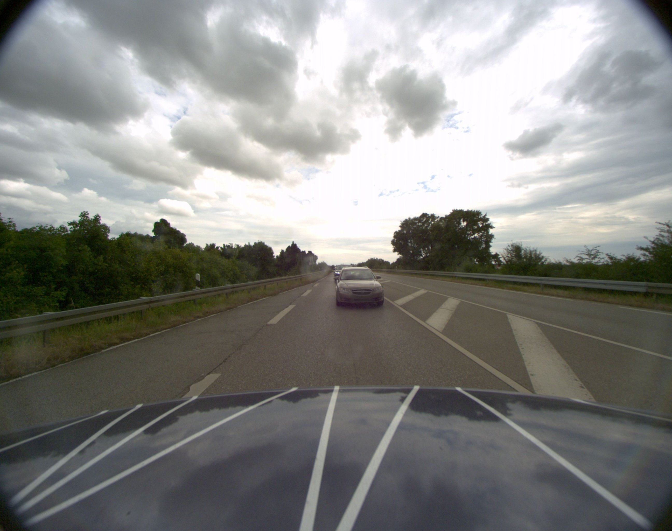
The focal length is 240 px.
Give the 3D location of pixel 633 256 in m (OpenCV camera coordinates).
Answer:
(11.92, -0.47, 9.49)

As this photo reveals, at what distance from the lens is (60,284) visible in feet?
41.0

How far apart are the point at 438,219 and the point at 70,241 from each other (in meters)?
35.6

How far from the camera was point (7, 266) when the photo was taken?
10.7 meters

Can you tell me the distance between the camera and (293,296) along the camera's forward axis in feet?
42.6

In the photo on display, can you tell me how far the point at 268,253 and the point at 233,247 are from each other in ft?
46.6

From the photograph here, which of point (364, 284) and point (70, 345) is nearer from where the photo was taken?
point (70, 345)

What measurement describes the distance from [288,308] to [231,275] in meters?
21.1

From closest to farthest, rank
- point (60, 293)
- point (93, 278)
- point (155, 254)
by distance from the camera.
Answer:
point (60, 293), point (93, 278), point (155, 254)

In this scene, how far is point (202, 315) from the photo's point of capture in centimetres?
761

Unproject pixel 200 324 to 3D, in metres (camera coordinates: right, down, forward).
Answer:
(-4.12, 1.68, 7.09)

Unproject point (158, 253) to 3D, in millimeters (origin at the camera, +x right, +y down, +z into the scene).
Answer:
(-13368, -1092, 17630)

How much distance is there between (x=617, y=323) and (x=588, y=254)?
8711mm

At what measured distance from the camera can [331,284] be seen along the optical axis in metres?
20.1

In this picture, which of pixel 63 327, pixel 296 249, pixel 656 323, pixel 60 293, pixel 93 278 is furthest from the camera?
pixel 296 249

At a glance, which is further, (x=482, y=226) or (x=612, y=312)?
(x=482, y=226)

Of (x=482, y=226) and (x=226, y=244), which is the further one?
(x=226, y=244)

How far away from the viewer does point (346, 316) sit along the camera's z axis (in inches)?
297

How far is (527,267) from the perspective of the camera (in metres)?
14.4

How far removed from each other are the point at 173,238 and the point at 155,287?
12.2 meters

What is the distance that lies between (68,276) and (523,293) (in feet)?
80.4

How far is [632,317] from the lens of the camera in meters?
6.56

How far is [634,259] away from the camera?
31.0 feet
